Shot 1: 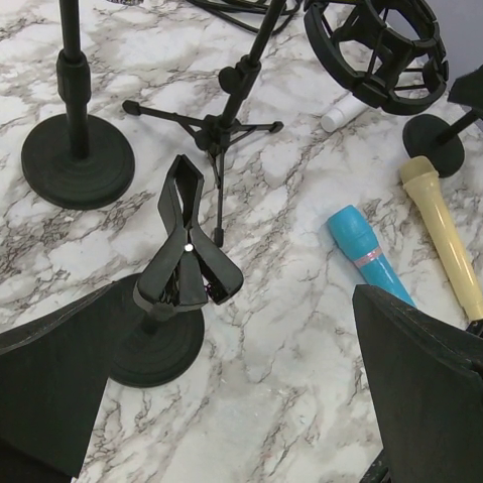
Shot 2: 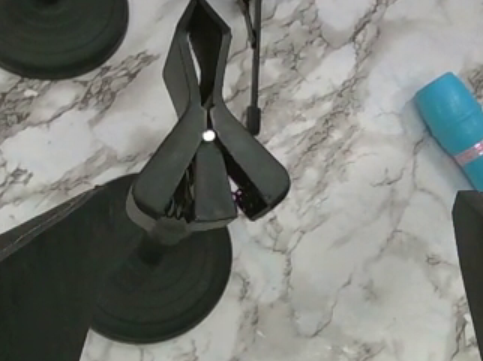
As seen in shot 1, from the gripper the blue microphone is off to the right.
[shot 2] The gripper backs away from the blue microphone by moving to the left.
